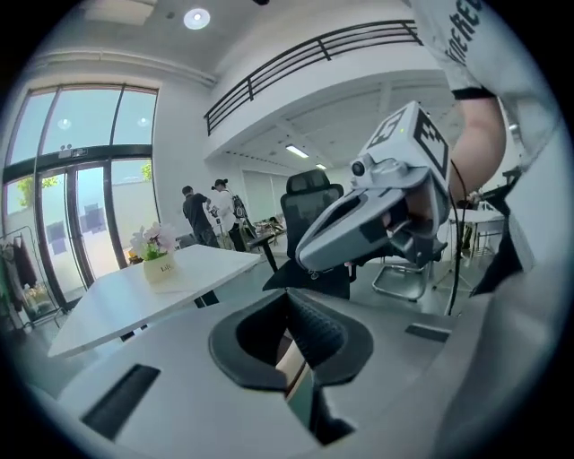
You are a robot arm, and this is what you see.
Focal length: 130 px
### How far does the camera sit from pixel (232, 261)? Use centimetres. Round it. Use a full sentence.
From where the picture was taken, pixel (232, 261) is about 46 cm away.

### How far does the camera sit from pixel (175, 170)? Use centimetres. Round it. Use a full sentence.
From where the picture was taken, pixel (175, 170) is about 222 cm away.

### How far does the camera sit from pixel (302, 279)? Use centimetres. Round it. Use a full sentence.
From where the picture was taken, pixel (302, 279) is about 81 cm away.

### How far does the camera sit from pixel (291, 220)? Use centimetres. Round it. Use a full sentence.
From where the picture was taken, pixel (291, 220) is about 110 cm away.

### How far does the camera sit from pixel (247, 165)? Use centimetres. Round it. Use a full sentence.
From where the picture was taken, pixel (247, 165) is about 389 cm away.

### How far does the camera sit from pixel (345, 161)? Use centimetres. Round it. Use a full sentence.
From where the picture was taken, pixel (345, 161) is about 514 cm away.

